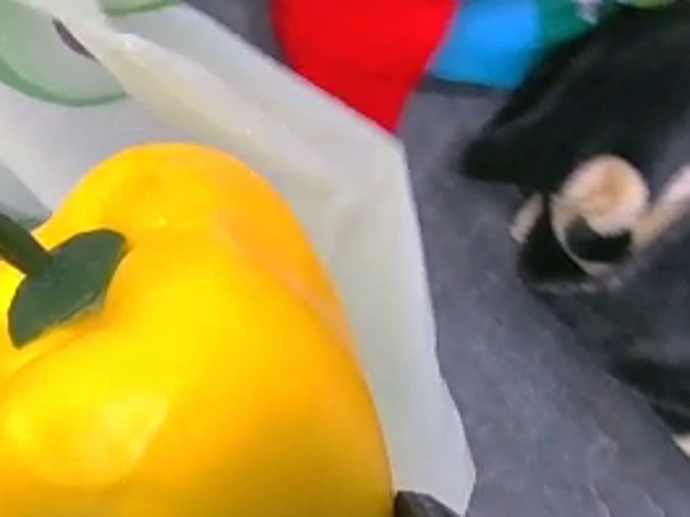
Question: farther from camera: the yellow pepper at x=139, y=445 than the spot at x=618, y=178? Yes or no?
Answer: no

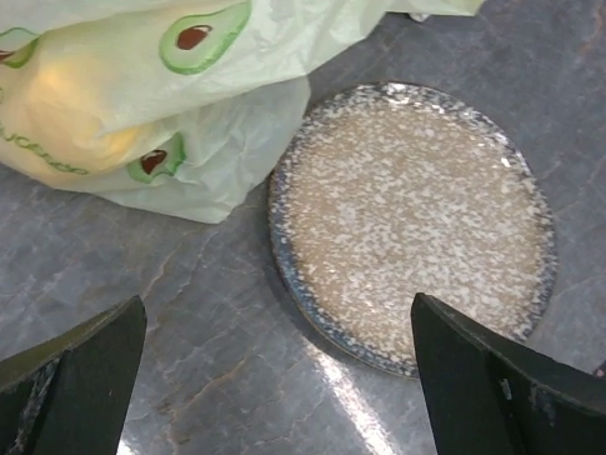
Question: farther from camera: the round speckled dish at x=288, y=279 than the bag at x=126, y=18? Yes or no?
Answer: yes

